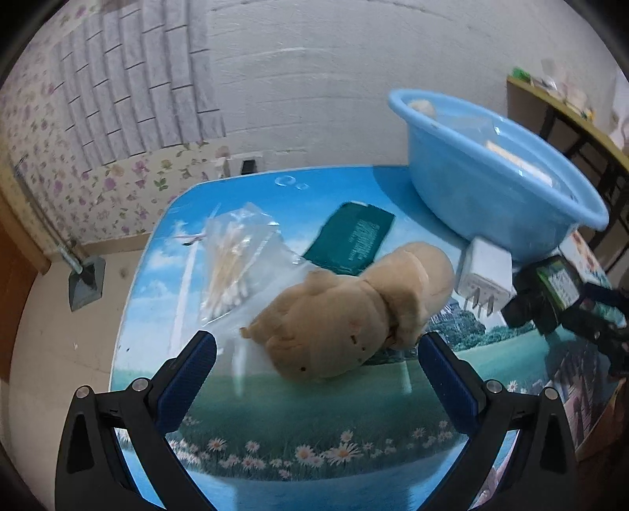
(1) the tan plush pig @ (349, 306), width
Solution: 4.2cm
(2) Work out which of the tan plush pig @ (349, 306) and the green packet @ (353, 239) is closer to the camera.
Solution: The tan plush pig
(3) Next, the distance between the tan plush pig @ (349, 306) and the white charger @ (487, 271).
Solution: 10.9cm
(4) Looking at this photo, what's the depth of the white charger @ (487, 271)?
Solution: 13.4cm
